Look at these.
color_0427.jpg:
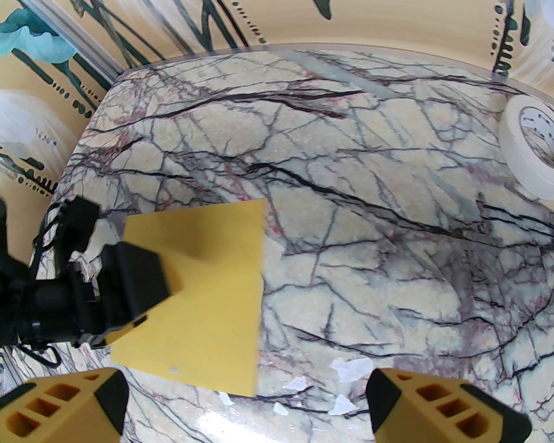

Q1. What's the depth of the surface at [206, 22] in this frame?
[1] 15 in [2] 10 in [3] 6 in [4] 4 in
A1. [1]

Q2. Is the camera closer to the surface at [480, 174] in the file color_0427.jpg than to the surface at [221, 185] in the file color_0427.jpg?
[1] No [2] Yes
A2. [2]

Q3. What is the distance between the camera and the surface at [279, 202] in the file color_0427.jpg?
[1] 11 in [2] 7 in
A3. [1]

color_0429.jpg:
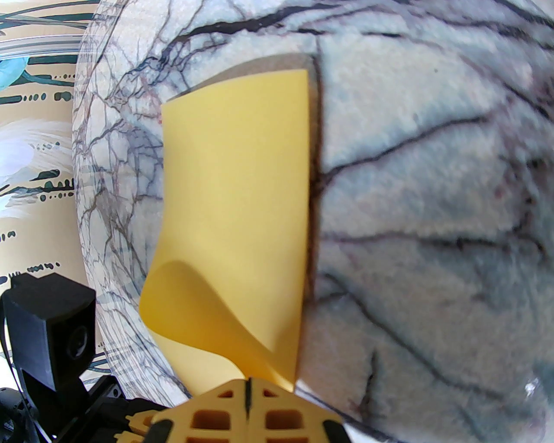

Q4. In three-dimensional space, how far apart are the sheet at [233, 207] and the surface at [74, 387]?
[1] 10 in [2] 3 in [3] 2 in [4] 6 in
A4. [4]

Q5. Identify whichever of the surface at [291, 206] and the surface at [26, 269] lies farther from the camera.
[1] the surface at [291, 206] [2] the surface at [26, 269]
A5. [2]

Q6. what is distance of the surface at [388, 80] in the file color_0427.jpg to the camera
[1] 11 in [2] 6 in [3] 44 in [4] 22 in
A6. [1]

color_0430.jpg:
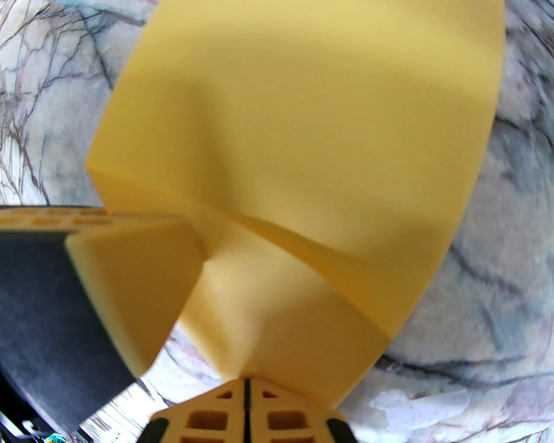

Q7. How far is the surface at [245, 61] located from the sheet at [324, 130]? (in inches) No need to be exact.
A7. 1 in

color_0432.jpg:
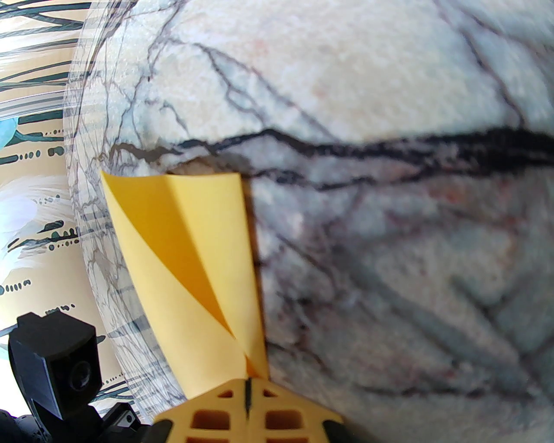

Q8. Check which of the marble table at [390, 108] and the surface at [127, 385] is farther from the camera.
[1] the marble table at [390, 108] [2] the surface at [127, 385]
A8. [2]

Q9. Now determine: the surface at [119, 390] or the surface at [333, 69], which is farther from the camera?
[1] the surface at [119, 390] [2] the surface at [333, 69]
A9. [1]

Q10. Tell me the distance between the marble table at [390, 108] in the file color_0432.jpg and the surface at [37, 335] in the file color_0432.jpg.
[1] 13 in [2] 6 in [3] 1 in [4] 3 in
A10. [2]

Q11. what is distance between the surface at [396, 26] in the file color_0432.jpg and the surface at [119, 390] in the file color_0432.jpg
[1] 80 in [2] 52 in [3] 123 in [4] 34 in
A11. [4]

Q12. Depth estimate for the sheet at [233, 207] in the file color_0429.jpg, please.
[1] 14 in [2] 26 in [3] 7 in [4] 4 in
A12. [4]

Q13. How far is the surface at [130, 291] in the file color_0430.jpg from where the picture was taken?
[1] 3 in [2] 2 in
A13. [2]

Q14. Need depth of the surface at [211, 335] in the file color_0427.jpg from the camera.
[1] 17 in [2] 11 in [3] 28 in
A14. [2]

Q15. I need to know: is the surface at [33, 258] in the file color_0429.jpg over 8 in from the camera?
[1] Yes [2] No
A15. [1]

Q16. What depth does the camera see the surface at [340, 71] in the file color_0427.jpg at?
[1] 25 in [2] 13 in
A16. [2]

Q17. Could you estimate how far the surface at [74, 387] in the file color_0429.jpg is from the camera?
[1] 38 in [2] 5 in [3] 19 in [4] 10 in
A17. [2]

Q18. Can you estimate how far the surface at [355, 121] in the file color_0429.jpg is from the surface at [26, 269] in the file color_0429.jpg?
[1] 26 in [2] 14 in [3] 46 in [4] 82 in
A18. [1]

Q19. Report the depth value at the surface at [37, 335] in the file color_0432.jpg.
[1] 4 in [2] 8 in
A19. [1]

